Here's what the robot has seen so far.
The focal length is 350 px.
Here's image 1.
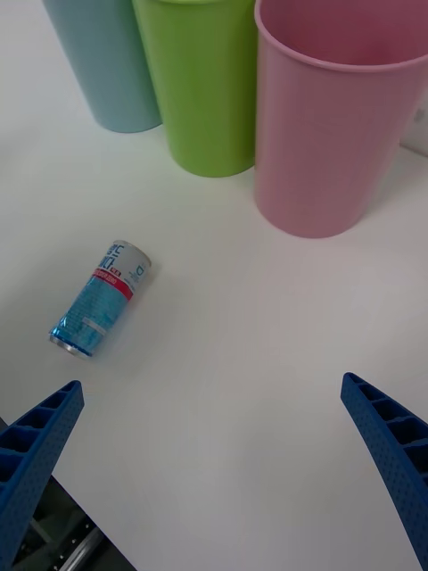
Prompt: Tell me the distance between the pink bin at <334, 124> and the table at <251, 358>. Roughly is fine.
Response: 24 cm

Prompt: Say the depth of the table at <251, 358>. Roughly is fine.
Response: 38 cm

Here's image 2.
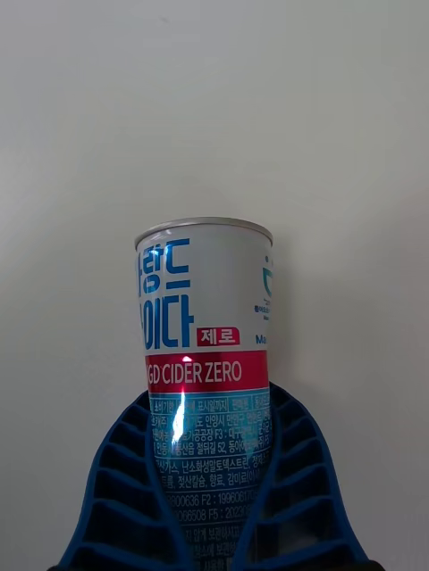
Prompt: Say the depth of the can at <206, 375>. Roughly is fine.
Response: 11 cm

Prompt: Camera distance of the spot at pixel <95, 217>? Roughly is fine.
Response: 17 cm

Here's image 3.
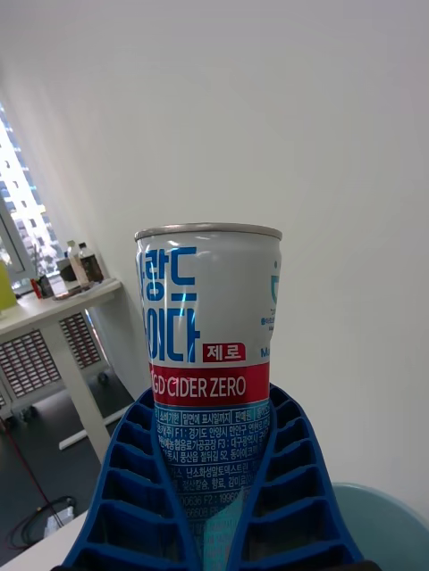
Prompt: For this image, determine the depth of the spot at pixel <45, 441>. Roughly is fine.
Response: 260 cm

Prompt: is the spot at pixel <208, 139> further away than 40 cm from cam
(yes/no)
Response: Yes

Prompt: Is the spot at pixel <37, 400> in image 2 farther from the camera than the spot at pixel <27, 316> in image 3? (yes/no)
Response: No

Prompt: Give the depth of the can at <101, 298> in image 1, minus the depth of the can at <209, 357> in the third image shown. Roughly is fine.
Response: 27 cm

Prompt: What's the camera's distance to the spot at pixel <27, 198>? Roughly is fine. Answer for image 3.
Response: 308 cm

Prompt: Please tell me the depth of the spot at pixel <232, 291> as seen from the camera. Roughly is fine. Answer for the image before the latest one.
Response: 11 cm

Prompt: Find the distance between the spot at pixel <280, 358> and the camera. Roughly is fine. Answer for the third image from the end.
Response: 38 cm

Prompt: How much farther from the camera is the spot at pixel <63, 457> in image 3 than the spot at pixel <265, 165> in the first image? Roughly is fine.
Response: 194 cm

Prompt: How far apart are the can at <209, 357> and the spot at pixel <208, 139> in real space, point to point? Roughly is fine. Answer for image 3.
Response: 46 cm

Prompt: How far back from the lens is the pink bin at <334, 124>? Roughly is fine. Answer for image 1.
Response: 29 cm

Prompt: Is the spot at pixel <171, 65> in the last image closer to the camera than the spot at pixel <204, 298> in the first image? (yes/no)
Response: No

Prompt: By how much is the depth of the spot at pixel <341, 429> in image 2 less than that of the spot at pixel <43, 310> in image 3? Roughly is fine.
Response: 116 cm

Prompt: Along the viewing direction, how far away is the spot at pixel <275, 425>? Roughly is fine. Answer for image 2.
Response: 12 cm

